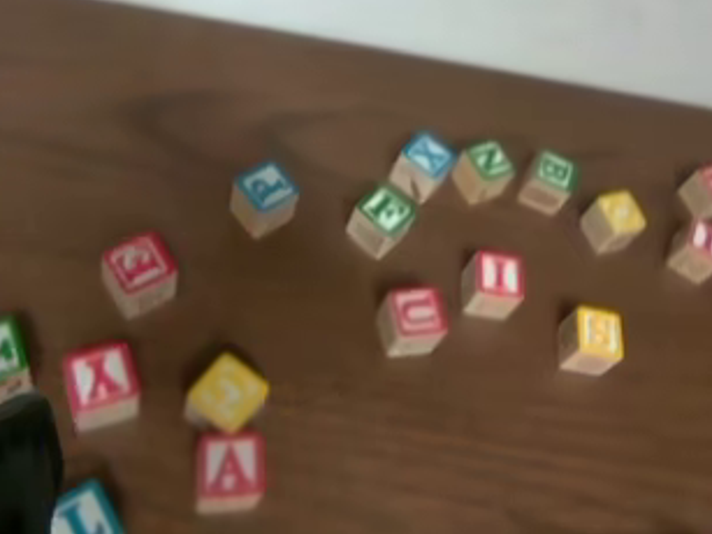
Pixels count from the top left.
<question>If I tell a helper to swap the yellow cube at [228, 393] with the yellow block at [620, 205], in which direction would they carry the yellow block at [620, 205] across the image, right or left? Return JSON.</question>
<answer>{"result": "left"}</answer>
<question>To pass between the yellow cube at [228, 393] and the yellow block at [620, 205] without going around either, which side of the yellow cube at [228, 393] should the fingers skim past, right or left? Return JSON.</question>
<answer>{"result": "right"}</answer>
